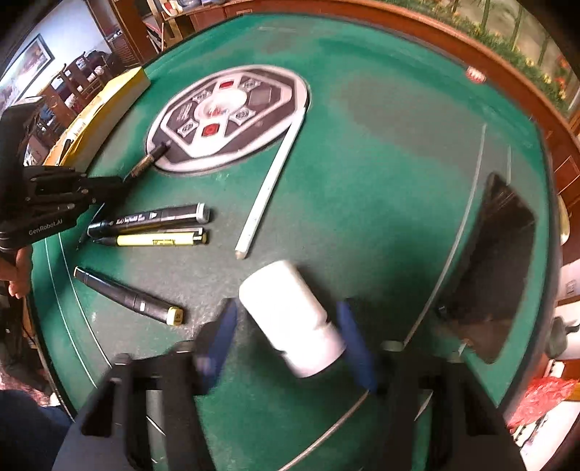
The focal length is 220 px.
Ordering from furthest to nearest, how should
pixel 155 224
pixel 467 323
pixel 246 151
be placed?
pixel 246 151
pixel 155 224
pixel 467 323

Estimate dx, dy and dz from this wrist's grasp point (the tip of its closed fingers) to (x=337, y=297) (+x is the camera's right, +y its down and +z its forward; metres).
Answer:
(0.028, -0.004, 0.000)

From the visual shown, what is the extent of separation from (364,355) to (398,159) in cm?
15.2

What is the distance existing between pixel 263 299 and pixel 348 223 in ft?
0.249

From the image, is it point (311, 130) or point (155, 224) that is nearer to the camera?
point (155, 224)

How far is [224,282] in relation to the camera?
139 mm

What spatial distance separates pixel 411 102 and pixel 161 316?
305 millimetres

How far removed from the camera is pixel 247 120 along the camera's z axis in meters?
0.185

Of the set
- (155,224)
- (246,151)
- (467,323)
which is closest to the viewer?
(467,323)

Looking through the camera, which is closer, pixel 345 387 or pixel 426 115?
pixel 345 387

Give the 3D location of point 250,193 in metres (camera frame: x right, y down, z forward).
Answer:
(-0.028, -0.037, 0.158)

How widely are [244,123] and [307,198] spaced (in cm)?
10.4

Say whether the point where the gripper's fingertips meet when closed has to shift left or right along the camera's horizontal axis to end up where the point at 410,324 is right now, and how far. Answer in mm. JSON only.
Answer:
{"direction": "right", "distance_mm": 75}

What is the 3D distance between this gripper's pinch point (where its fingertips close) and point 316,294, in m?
0.017

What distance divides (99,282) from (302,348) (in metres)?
0.178

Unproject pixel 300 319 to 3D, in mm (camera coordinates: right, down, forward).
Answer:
(6, 35, 100)

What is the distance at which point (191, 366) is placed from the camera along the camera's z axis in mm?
67

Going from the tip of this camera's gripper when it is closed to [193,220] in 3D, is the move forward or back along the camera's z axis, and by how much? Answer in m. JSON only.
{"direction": "forward", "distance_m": 0.021}

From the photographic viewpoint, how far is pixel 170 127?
0.200 m

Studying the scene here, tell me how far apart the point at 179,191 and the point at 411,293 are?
191mm

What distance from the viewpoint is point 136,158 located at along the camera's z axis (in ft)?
0.630

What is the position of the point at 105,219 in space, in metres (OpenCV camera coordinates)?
(-0.189, -0.025, 0.171)

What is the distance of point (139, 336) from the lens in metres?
0.131

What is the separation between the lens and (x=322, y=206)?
0.489ft

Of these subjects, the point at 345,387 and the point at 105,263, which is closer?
the point at 345,387

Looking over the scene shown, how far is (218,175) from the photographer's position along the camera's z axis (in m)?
0.167

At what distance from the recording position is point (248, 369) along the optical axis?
0.393ft
